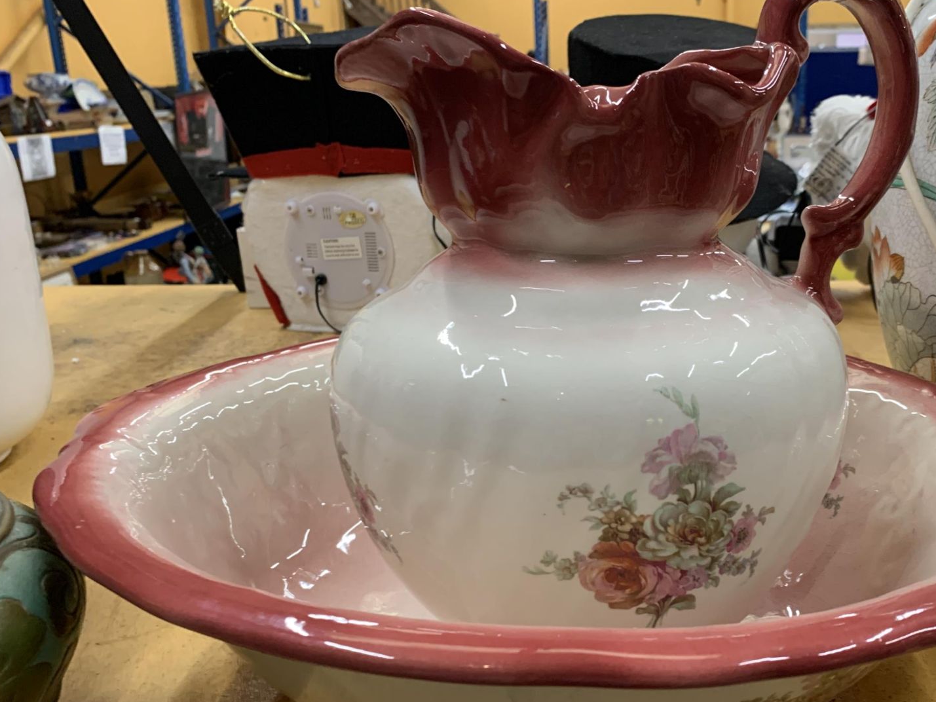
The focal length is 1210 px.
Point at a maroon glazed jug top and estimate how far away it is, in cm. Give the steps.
Pixel: (633, 134)
Opposite edges: (340, 84), (914, 114)
Span in pixels = sqrt((914 - 340)^2 + (114 - 84)^2) = 575 px
Physical span: about 21.4 cm
Distance from the camera = focal length * physical span / span in pixels = 1210 * 21.4 / 575 = 45.0 cm
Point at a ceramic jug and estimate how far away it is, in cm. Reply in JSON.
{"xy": [603, 325], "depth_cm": 44.8}
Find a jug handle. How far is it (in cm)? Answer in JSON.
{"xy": [891, 101], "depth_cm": 50.7}
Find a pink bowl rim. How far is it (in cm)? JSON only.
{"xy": [600, 655], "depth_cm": 35.8}
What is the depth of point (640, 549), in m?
0.452
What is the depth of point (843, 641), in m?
0.368
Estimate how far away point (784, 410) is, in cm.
45.2
